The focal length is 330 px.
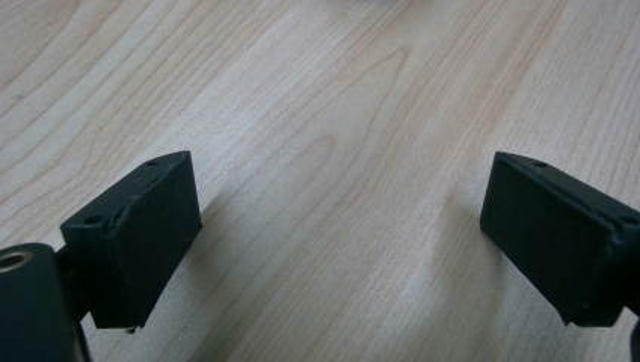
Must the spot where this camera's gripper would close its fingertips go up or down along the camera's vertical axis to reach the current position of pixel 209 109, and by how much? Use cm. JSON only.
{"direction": "up", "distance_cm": 2.0}

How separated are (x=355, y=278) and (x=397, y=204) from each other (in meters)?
0.03

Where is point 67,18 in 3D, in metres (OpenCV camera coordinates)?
(-0.100, -0.064, 0.128)

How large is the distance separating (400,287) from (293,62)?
8.6 centimetres

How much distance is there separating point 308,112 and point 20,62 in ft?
0.36

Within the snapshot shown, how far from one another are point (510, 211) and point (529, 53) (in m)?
0.08

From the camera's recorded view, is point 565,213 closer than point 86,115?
Yes

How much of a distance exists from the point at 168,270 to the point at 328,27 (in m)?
0.11

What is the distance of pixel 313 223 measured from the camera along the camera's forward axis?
98 millimetres

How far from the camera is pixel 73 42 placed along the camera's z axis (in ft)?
0.41

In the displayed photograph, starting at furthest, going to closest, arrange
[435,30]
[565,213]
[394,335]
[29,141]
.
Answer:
[435,30]
[29,141]
[394,335]
[565,213]

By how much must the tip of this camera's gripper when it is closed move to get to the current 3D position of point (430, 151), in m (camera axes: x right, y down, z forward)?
(0.032, -0.005, 0.001)

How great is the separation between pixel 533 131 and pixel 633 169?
0.03 meters

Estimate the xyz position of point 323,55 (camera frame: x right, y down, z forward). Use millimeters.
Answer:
(1, -48, 123)

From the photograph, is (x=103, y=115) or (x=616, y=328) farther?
(x=103, y=115)

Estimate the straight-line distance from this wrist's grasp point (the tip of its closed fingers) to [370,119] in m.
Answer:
0.02

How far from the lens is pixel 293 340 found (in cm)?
8.6

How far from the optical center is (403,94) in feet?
0.38

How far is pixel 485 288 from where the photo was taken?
0.302ft

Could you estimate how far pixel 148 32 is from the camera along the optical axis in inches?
4.96

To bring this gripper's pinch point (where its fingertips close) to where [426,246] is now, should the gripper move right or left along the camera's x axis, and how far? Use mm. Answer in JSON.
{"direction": "right", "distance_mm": 27}

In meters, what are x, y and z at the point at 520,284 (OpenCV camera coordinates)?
(0.057, 0.029, 0.093)

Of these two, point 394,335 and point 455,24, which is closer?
point 394,335

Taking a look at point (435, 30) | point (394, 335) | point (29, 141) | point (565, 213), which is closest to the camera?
point (565, 213)

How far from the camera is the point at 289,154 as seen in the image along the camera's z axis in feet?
0.35

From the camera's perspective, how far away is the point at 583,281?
59 mm

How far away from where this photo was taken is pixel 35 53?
0.12 meters
